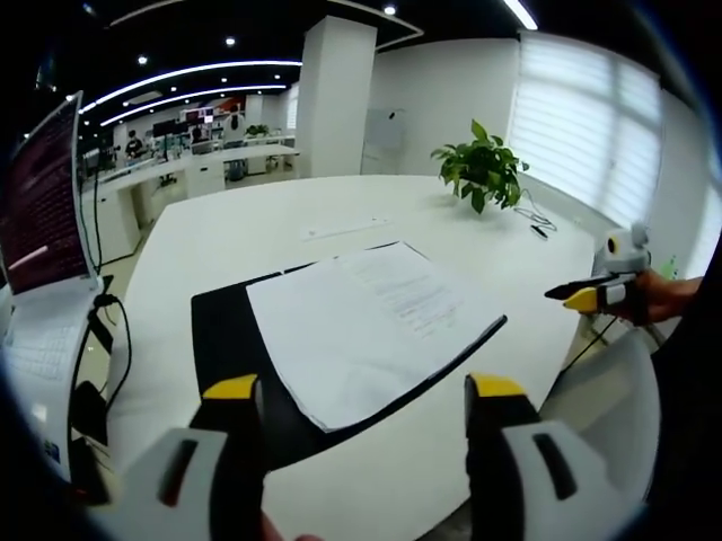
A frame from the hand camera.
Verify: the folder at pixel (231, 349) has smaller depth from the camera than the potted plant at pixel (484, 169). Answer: Yes
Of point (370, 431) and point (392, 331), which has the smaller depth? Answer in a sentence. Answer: That's point (370, 431).
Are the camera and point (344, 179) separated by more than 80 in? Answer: No
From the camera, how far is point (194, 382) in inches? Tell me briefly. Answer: Close to 8.9 in.
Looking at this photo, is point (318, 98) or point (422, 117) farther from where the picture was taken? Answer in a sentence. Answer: The farther one is point (422, 117).
